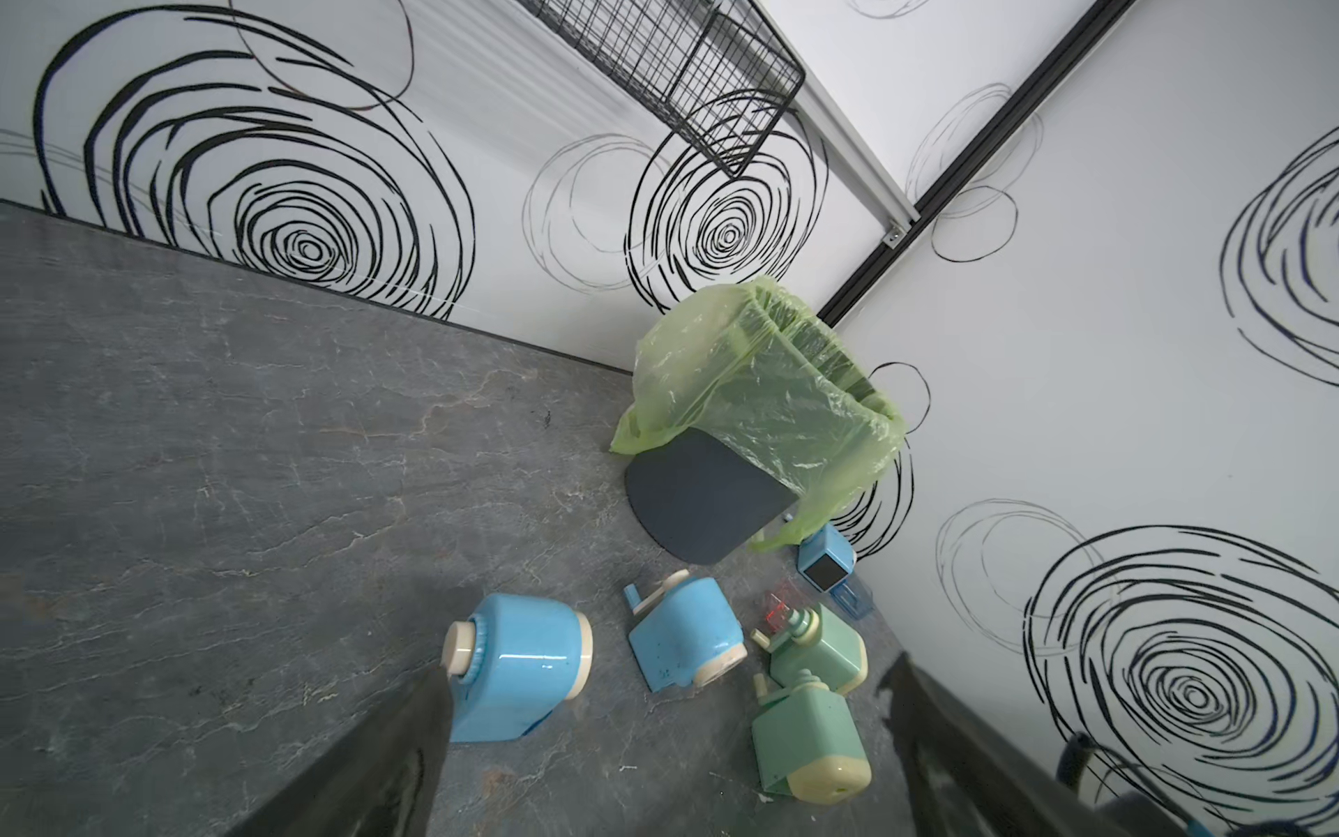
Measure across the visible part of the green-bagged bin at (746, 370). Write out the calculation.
Physical size ≈ 24.5 cm
Edges: (656, 325), (840, 509)
Size in the image = √((840 − 656)² + (509 − 325)²) = 260 px
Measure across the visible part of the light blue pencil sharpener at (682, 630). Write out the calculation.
Physical size ≈ 9.2 cm
Edges: (631, 644), (734, 616)
Size in the image = √((734 − 631)² + (644 − 616)²) = 107 px
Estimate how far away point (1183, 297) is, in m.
0.574
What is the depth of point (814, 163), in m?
0.654
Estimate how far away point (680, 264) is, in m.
0.685
